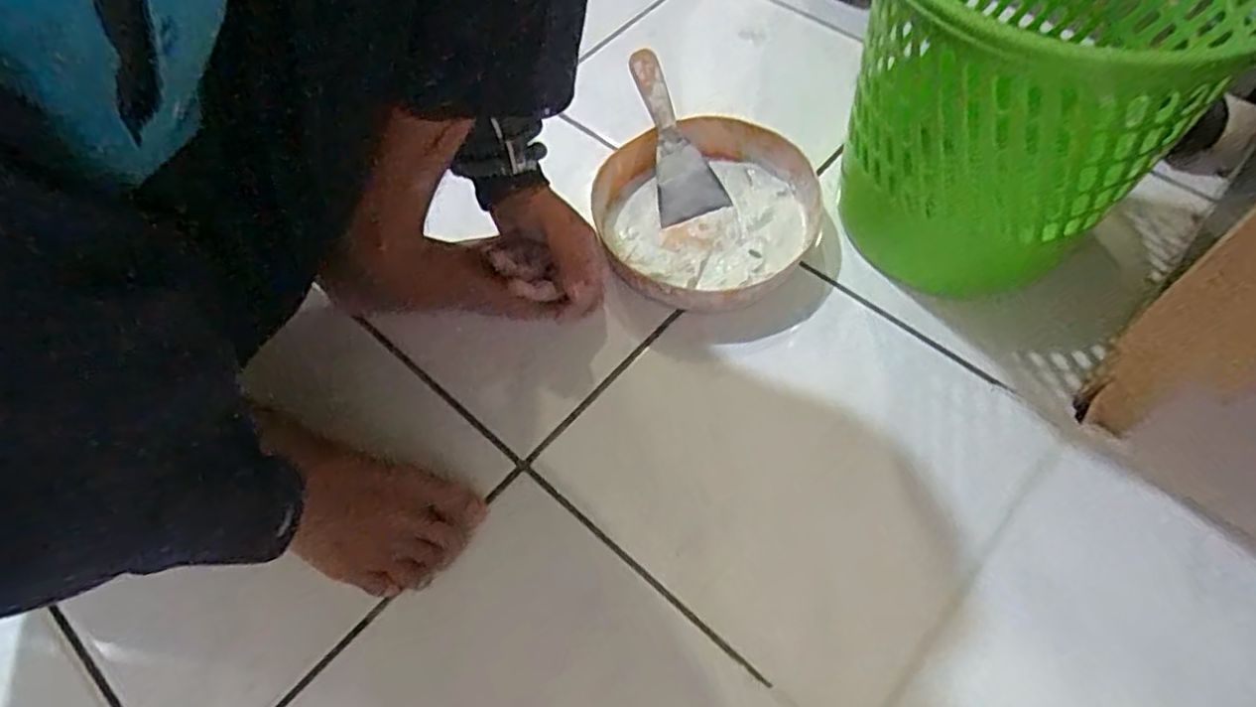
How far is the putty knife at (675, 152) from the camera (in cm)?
66.3
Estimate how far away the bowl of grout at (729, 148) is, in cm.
64.7
